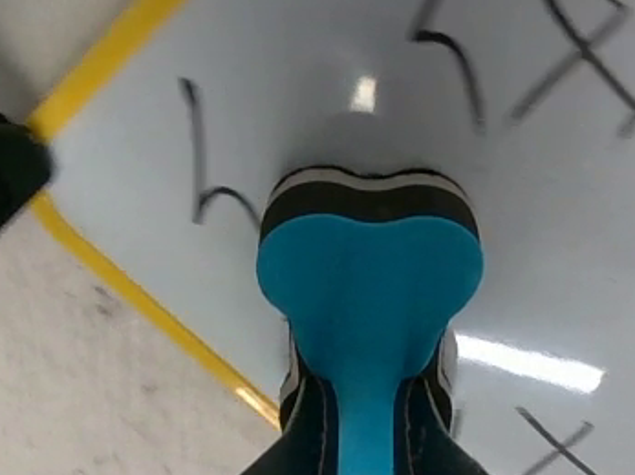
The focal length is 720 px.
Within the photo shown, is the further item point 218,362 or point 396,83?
point 218,362

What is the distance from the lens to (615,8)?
4.54 inches

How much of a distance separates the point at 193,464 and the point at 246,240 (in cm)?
8.4

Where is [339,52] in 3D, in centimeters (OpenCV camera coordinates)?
(0.4, -3.3, 13.0)

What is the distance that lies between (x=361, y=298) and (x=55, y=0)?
0.255 ft

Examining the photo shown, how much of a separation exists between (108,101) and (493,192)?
77mm

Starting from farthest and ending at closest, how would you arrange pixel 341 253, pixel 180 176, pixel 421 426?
pixel 180 176 → pixel 341 253 → pixel 421 426

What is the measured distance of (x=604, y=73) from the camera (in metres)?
0.121

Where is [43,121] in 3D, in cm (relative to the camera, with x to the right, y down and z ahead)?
(-5.6, -2.3, 15.3)

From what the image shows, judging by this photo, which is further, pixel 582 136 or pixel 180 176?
pixel 180 176

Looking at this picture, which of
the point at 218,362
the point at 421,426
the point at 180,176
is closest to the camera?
the point at 421,426

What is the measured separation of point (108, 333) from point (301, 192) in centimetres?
7.8

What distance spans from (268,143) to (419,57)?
0.034m

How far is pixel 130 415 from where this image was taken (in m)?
0.199

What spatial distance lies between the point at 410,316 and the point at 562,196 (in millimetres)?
37

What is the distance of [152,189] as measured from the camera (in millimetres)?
155

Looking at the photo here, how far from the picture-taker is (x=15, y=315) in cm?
18.7

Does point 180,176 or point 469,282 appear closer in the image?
point 469,282

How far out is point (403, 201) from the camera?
0.423 feet

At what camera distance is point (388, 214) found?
0.127m

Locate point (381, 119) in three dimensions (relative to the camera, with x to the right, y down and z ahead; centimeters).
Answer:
(1.2, -2.2, 13.5)

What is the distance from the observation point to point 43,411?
20.7cm

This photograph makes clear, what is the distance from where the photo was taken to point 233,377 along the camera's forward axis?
182 mm
